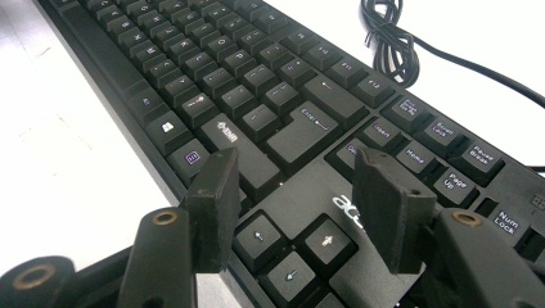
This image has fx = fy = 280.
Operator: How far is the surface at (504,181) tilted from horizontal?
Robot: 2 degrees.
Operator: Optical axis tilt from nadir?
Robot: 33 degrees.
